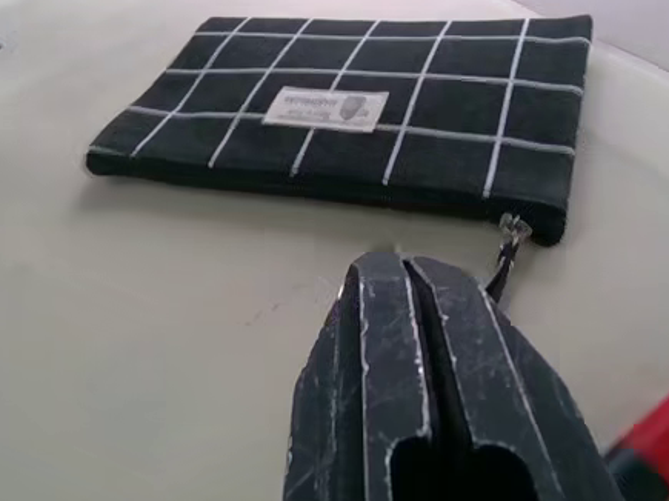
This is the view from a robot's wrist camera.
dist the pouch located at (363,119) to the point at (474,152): 0.05 m
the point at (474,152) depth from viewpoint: 0.23 m
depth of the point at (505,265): 0.20 m
